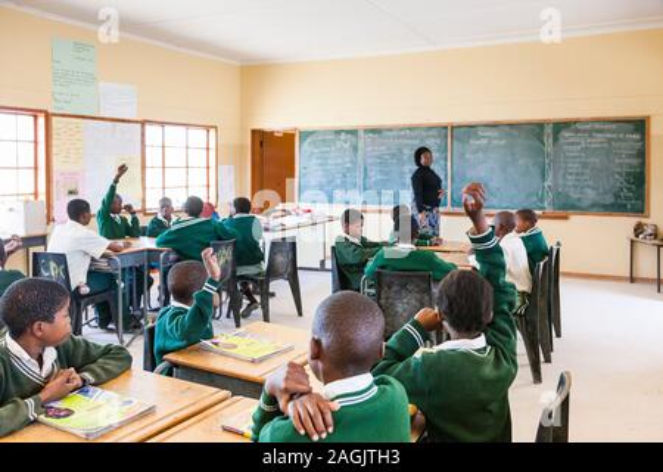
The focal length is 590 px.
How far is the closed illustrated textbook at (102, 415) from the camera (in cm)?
156.3
